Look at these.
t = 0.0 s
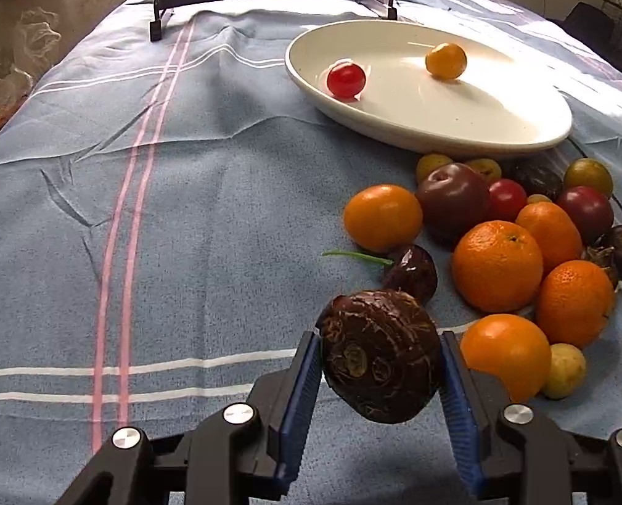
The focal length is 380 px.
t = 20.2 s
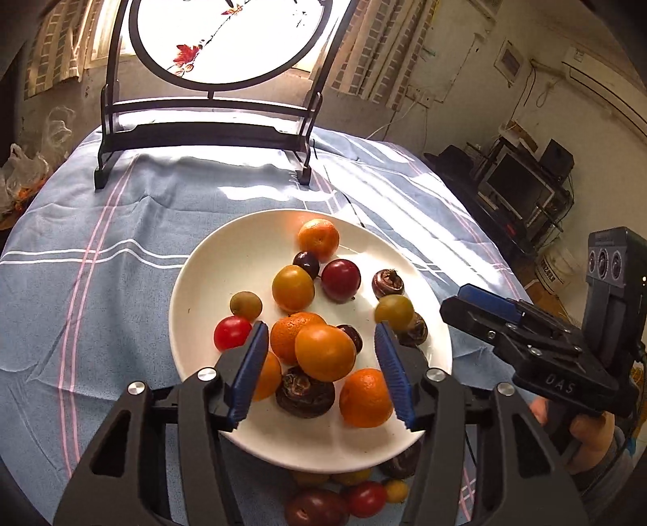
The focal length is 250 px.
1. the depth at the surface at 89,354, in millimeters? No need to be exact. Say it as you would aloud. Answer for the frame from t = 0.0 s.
One hundred fifty-three millimetres
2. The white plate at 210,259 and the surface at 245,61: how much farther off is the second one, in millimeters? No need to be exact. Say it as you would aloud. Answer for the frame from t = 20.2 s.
Sixty-three millimetres
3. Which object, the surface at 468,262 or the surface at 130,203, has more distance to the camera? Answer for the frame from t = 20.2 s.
The surface at 468,262
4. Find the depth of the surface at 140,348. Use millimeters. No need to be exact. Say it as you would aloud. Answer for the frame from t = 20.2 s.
One hundred forty-two millimetres
